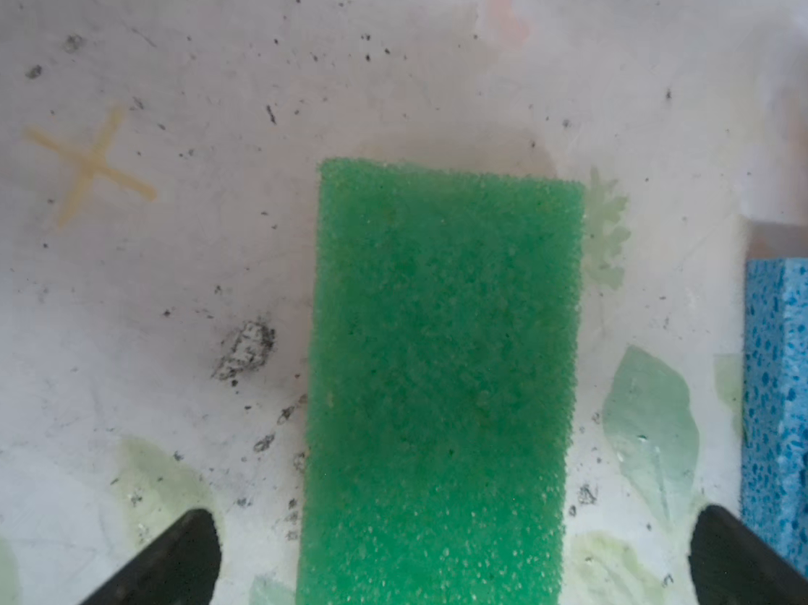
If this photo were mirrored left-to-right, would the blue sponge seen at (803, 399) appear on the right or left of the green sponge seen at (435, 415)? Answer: left
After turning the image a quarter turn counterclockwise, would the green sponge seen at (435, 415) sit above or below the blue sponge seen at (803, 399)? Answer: below
